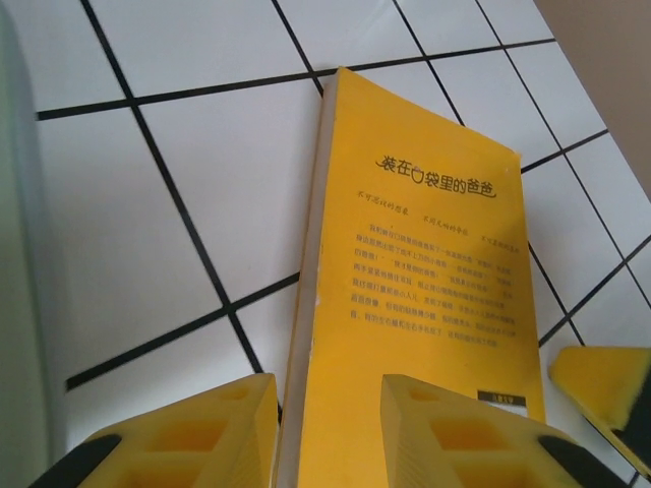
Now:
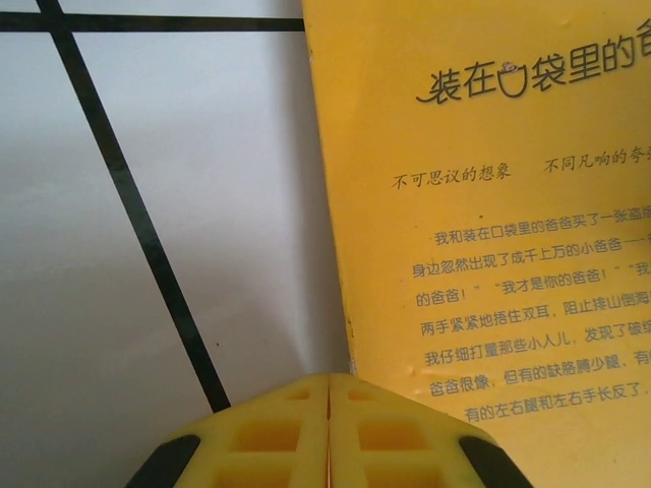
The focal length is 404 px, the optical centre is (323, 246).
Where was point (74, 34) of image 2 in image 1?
[139, 106]
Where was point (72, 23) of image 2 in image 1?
[139, 101]
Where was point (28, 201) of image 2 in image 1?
[122, 178]
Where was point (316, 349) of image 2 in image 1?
[270, 255]
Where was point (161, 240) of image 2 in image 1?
[181, 195]
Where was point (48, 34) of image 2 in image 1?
[129, 107]
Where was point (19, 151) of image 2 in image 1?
[118, 158]
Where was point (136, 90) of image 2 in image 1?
[168, 127]
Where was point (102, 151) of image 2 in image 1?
[153, 156]
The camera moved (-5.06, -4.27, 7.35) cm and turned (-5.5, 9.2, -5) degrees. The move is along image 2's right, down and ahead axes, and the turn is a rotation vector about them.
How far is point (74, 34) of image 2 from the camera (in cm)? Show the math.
Same point in image 1: (139, 106)
Lens distortion: small
With the camera's turn undone = (139, 106) rotated by (5.5, -9.2, 5) degrees = (60, 24)
Parallax in x = 60 - 74 = -14 px
Pixels from centre = 60 - 323 = -263 px
Depth = (focal length * move right - pixels from centre * move ahead) / parallax = (404 * (-5.06) - (-263) * 7.35) / (-14) = (-2044.24 - (-1933.05)) / (-14) = -111.19 / (-14) = 7.9 cm
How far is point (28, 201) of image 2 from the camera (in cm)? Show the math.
Same point in image 1: (122, 178)
Lens distortion: small
With the camera's turn undone = (122, 178) rotated by (5.5, -9.2, 5) degrees = (36, 105)
Parallax in y = 105 - 201 = -96 px
Pixels from centre = 105 - 246 = -141 px
Depth = (focal length * move down - pixels from centre * move ahead) / parallax = (404 * (-4.27) - (-141) * 7.35) / (-96) = (-1725.08 - (-1036.35)) / (-96) = -688.73 / (-96) = 7.2 cm
